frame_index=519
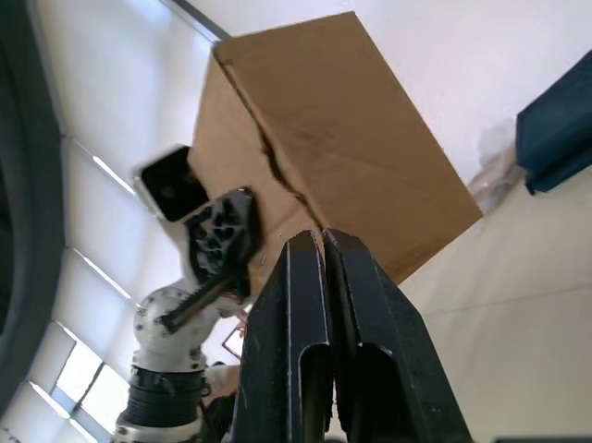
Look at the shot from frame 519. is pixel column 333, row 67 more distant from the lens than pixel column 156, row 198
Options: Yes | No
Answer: No
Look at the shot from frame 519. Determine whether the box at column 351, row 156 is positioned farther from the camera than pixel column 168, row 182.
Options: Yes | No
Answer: No
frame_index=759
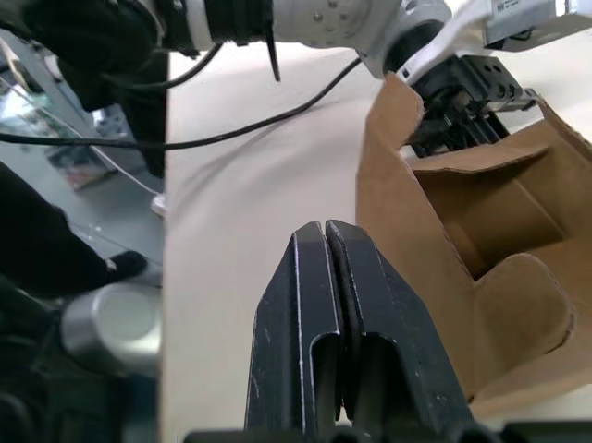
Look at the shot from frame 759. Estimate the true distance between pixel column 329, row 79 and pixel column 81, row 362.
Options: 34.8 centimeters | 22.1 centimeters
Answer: 34.8 centimeters
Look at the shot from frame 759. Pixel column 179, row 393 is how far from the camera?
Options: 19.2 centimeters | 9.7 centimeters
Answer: 19.2 centimeters
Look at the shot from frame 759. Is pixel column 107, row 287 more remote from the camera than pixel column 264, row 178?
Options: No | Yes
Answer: Yes
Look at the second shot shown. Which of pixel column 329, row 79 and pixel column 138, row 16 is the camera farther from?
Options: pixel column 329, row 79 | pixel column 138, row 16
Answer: pixel column 329, row 79
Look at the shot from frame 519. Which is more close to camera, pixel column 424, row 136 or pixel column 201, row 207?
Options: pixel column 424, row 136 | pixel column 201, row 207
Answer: pixel column 424, row 136
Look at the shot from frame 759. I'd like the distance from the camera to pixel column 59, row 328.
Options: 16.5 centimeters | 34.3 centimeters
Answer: 34.3 centimeters
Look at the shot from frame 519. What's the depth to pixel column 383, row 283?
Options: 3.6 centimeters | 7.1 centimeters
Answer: 7.1 centimeters
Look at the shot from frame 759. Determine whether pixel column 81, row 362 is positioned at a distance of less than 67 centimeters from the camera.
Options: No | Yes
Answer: Yes
